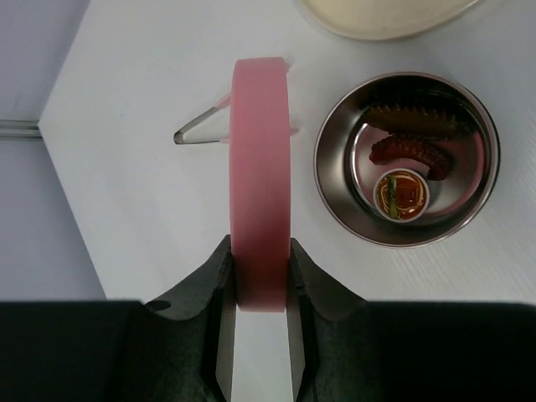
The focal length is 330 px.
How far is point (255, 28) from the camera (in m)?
0.34
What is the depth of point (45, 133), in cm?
67.3
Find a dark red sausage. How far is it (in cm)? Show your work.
Location: (395, 146)
Edges: (374, 145), (451, 167)
Apparent span = sqrt((451 - 374)^2 + (167 - 145)^2) = 80 px
Actual span ≈ 5.8 cm
Distance = focal length * actual span / apparent span = 330 * 5.8 / 80 = 23.9 cm
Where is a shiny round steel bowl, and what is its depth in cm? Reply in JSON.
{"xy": [347, 176], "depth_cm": 28.6}
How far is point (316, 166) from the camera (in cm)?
25.0
